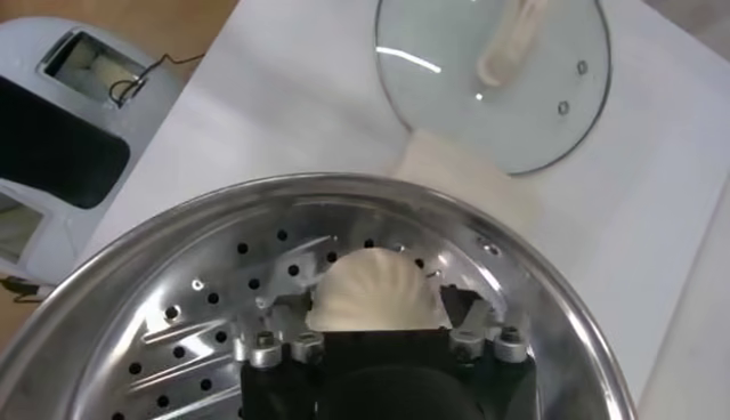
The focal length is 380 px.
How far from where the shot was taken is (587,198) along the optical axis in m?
0.435

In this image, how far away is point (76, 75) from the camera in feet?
2.920

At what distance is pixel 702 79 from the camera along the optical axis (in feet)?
1.561

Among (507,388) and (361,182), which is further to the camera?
(361,182)

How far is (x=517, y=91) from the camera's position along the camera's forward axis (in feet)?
1.400

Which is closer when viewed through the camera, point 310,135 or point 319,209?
point 319,209

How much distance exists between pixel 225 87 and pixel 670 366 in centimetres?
58.8

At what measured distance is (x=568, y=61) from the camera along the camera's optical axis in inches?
17.31

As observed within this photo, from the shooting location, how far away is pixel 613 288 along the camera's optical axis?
1.418 feet

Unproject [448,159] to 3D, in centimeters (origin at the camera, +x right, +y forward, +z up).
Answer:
(8.7, 40.3, 6.1)

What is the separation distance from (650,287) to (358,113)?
39.7 centimetres

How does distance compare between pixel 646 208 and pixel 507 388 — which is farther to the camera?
pixel 646 208

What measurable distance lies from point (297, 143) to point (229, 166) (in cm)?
7.0

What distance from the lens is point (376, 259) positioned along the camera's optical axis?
9.35 inches

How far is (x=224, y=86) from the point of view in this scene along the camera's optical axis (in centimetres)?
37.7

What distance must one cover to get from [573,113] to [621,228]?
0.147 meters

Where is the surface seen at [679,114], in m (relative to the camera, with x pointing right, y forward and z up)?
(0.391, 0.466, 0.128)
